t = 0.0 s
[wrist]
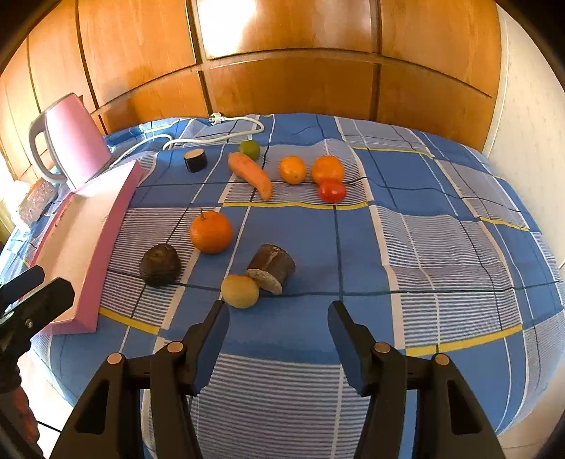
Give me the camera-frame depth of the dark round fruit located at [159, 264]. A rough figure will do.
I'd estimate 0.16 metres.
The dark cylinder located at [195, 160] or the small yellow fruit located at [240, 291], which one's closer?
the small yellow fruit
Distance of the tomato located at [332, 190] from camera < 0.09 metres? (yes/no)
no
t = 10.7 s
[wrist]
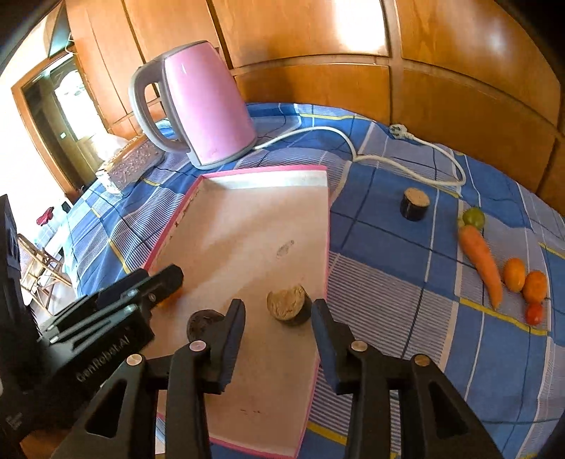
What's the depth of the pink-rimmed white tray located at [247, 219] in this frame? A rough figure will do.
Depth: 0.26 metres.
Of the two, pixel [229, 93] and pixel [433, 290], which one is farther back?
Pixel [229, 93] sits farther back.
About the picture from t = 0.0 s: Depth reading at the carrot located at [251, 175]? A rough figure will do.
Roughly 0.25 metres from the viewpoint.
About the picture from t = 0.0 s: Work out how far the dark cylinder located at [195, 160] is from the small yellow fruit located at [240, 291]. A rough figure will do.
It's about 0.23 metres.
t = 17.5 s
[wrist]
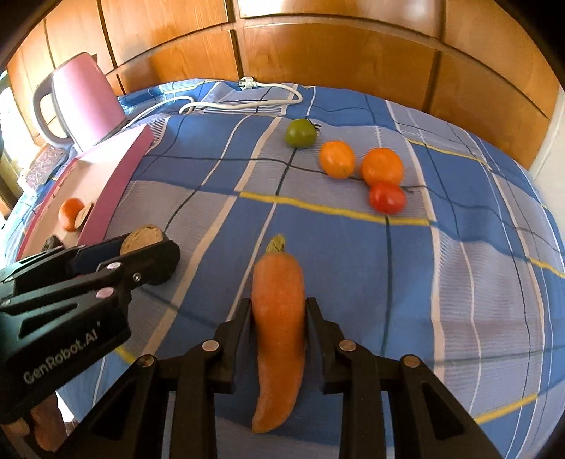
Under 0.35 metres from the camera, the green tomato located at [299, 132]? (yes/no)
yes
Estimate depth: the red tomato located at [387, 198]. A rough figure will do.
Roughly 0.15 metres.
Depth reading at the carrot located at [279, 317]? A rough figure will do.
Maybe 0.10 metres.
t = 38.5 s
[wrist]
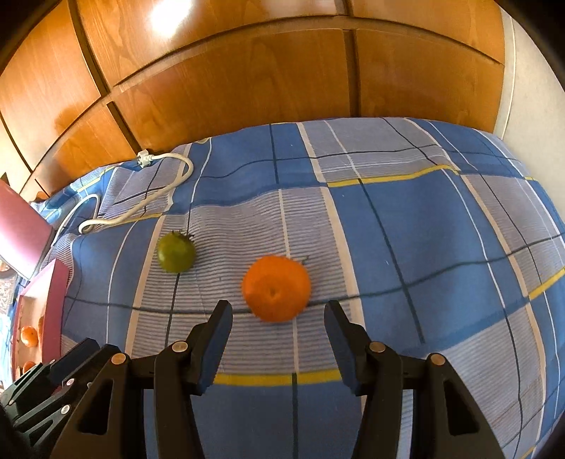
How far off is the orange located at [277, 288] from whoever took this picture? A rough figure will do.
0.11 metres, roughly.
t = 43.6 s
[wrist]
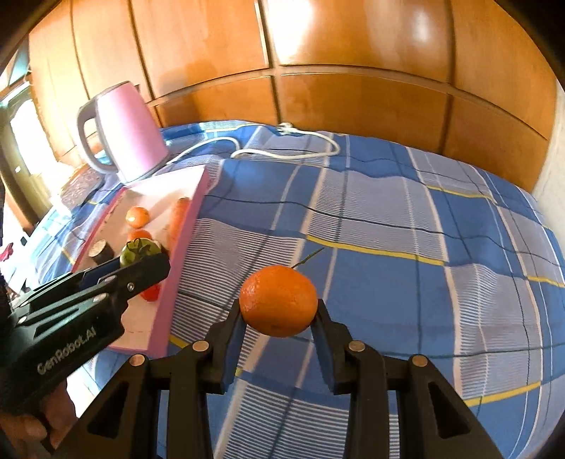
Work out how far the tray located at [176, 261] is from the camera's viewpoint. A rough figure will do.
Its depth is about 0.21 metres.
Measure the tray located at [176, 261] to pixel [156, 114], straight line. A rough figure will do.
roughly 0.57 metres
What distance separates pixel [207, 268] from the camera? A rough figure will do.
The depth is 0.22 metres.
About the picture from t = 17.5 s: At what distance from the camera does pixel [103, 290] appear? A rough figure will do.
0.06 metres from the camera.
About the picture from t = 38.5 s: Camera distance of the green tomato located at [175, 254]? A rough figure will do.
It's 0.15 metres away.
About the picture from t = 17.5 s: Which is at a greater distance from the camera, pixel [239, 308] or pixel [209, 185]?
Pixel [209, 185] is deeper.
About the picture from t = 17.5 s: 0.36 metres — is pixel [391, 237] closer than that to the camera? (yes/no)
yes
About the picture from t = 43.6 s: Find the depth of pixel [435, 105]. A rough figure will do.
0.29 metres.
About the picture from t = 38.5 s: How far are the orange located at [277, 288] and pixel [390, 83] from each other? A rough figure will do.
Approximately 0.35 metres.
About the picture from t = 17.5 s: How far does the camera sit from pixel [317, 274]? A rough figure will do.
About 0.14 metres from the camera.
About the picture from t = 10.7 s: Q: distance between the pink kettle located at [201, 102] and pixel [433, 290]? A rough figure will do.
I'd say 0.40 metres.
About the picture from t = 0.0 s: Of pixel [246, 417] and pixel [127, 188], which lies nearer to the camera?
Pixel [246, 417] is the nearer one.
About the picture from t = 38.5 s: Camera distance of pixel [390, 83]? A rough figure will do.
Its depth is about 0.23 metres.
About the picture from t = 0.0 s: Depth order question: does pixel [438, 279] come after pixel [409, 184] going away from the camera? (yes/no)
no
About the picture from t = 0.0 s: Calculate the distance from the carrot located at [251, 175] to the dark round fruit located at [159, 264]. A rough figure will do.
roughly 0.15 metres
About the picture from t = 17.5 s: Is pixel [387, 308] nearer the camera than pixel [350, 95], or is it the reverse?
Pixel [387, 308].
